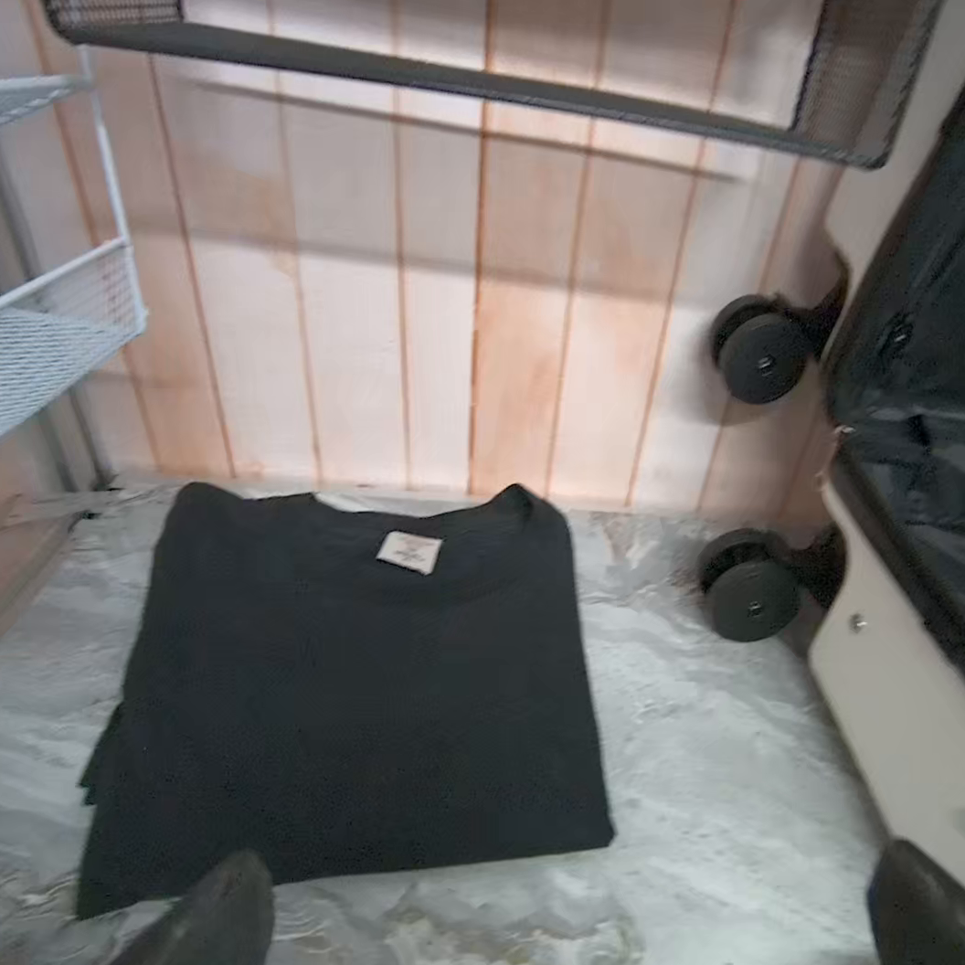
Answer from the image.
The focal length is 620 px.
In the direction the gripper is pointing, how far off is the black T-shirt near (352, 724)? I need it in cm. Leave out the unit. 16.2
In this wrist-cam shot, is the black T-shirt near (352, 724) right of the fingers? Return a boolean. false
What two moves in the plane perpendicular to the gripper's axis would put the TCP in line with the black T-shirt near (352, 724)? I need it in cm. 10.0 left, then 12.0 down
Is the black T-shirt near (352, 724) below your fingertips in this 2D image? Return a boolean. false
